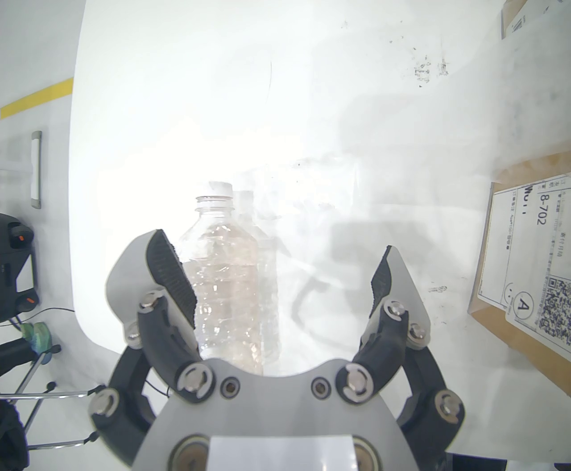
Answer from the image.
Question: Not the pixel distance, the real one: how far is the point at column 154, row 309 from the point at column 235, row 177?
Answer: 15.2 cm.

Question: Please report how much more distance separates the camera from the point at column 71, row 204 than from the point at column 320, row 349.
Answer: 7.7 cm.

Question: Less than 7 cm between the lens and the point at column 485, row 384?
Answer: No.

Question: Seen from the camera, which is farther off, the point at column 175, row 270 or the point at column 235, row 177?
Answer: The point at column 235, row 177.

